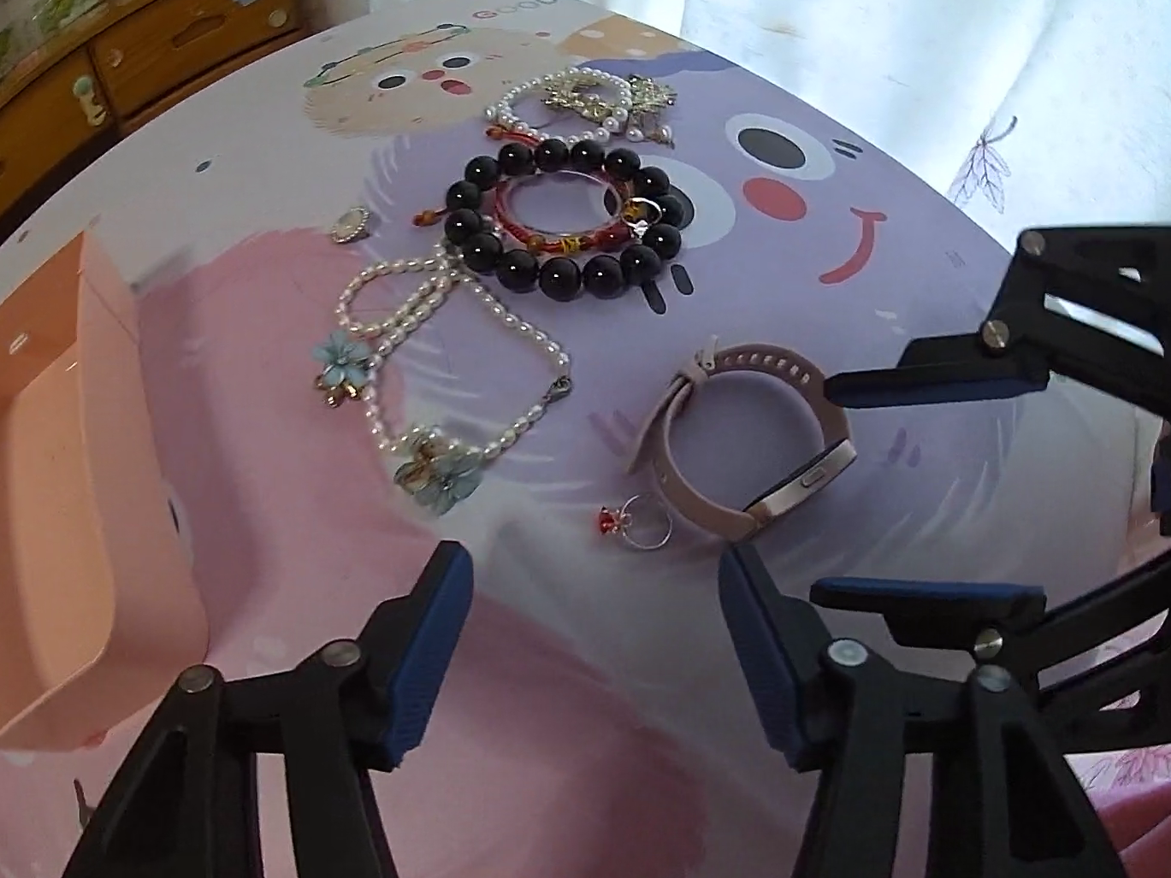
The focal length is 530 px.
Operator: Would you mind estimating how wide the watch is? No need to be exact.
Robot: 54 mm
